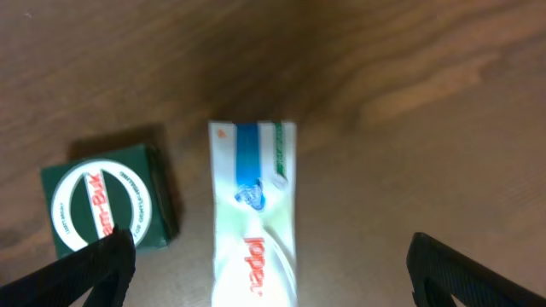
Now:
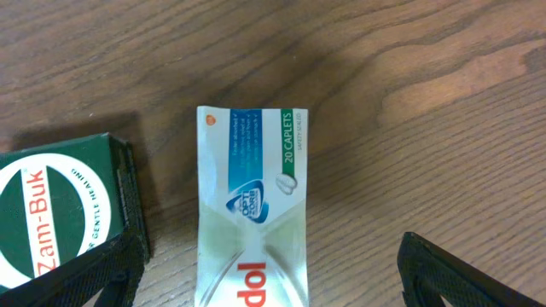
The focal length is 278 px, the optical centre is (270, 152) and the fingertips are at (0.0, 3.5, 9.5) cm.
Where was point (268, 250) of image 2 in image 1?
[266, 229]
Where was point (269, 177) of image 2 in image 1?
[265, 176]
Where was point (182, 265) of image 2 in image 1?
[202, 240]
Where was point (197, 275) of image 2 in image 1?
[214, 247]
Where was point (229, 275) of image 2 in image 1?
[238, 246]
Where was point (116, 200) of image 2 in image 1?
[153, 195]
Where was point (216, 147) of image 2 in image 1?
[225, 154]
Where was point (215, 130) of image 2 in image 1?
[225, 142]
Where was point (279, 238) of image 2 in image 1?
[274, 220]
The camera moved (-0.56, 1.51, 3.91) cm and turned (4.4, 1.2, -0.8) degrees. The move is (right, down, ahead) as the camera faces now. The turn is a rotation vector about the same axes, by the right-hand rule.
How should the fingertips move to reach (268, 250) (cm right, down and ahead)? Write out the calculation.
In image 1: (266, 229)
Lens distortion: small
With the camera's turn undone = (266, 229) rotated by (-4.4, -1.2, 0.8) degrees = (259, 252)
Parallax in x = 259 - 268 = -9 px, too small to triangulate
Depth by eye ≈ 11.4 cm
Right of the camera = (x - centre x) · depth / focal length = (268 - 270) · 11.4 / 278 = -0.1 cm
Down from the camera = (y - centre y) · depth / focal length = (250 - 152) · 11.4 / 278 = 4.0 cm
From the fingertips = (right, down, depth) - fingertips = (-0.1, 4.0, 11.4) - (0.0, 3.5, 9.5) = (-0.1, 0.5, 1.9) cm
Between the fingers? no
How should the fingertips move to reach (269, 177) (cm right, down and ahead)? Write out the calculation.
In image 1: (265, 176)
Lens distortion: small
With the camera's turn undone = (265, 176) rotated by (-4.4, -1.2, 0.8) degrees = (259, 198)
Parallax in y = 198 - 177 = 21 px
Pixels from centre = 198 - 152 = 46 px
Depth = (focal length · move down - pixels from centre · move ahead) / parallax = (278 · 1.51 - 46 · 3.91) / 21 = (419.78 - 179.86) / 21 = 239.92 / 21 = 11.4 cm
Right of the camera = (x - centre x) · depth / focal length = (269 - 270) · 11.4 / 278 = 0.0 cm
Down from the camera = (y - centre y) · depth / focal length = (177 - 152) · 11.4 / 278 = 1.0 cm
From the fingertips = (right, down, depth) - fingertips = (0.0, 1.0, 11.4) - (0.0, 3.5, 9.5) = (0.0, -2.5, 1.9) cm
Between the fingers? no
